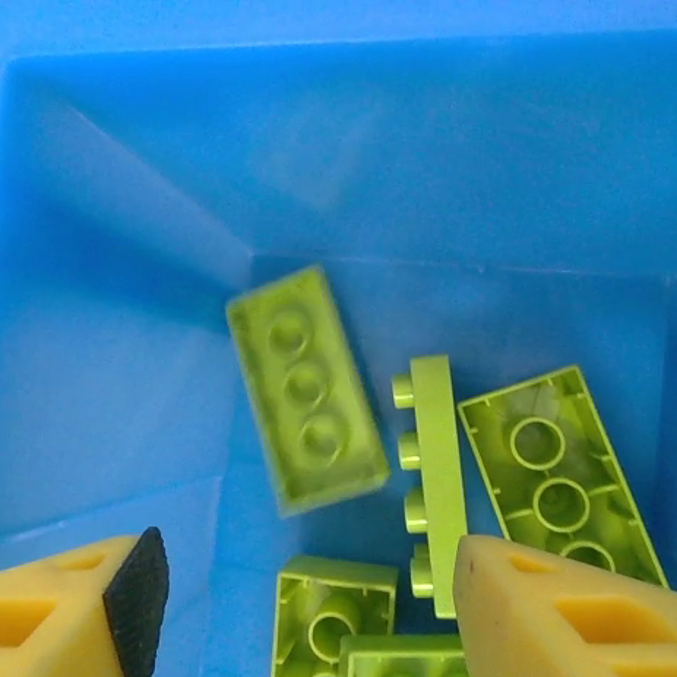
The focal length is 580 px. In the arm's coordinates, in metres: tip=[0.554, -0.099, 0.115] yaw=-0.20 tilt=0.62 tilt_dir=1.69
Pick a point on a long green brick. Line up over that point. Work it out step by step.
Long green brick: at (433, 508)
Spot straight below the gripper: (365, 504)
Gap right in the picture ≈ 0.020 m
Gap up in the picture ≈ 0.003 m
Picture right, in the arm's axes = (cos(yaw), sin(yaw)) = (cos(-0.20), sin(-0.20)) = (0.980, -0.199)
Picture up, in the arm's axes = (-sin(yaw), cos(yaw)) = (0.199, 0.980)
Move = gap right × picture right + gap up × picture up = 0.020 × (0.980, -0.199) + 0.003 × (0.199, 0.980) = (0.020, -0.001) m
New position = tip + move = (0.554, -0.099) + (0.020, -0.001) = (0.574, -0.100) m
Distance to move = √(0.020² + (-0.001)²) = 0.02002 m
Lined up before the move (within 0.02 m)? 0.02002 ≥ 0.02, so no
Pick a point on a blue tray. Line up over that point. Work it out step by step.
Blue tray: at (525, 203)
Spot straight below the gripper: (365, 504)
Gap right in the picture ≈ 0.041 m
Gap up in the picture ≈ 0.069 m
Picture right, in the arm's axes = (cos(yaw), sin(yaw)) = (cos(-0.20), sin(-0.20)) = (0.980, -0.199)
Picture up, in the arm's axes = (-sin(yaw), cos(yaw)) = (0.199, 0.980)
Move = gap right × picture right + gap up × picture up = 0.041 × (0.980, -0.199) + 0.069 × (0.199, 0.980) = (0.054, 0.059) m
New position = tip + move = (0.554, -0.099) + (0.054, 0.059) = (0.608, -0.040) m
Distance to move = √(0.054² + 0.059²) = 0.080 m
Lined up before the move (within 0.02 m)? 0.080 ≥ 0.02, so no
